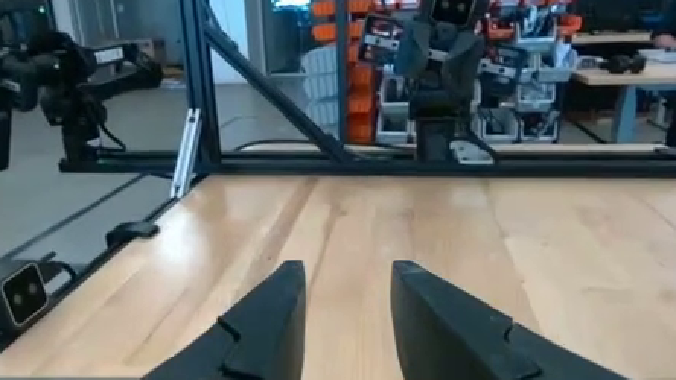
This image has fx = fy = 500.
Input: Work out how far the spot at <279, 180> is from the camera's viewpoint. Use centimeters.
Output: approximately 74.1 centimeters
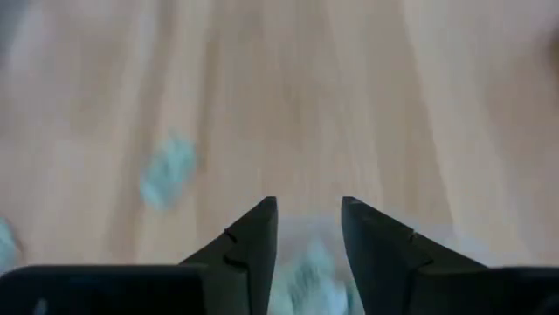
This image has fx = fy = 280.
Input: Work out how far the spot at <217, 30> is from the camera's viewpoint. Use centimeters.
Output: approximately 27.7 centimeters
